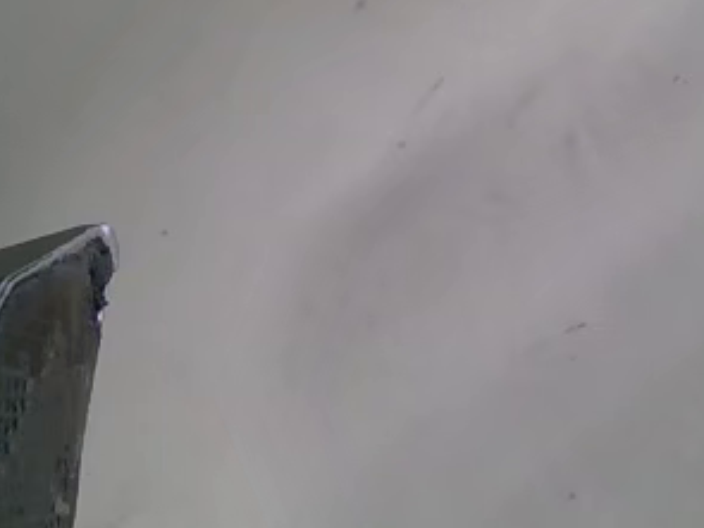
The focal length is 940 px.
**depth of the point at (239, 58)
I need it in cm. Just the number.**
18.3

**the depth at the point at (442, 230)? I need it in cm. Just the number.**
15.5

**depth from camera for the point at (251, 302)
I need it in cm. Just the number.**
16.1

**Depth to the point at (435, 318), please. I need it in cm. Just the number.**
15.0

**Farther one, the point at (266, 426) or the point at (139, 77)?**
point at (139, 77)

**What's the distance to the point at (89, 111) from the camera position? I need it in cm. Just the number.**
19.1

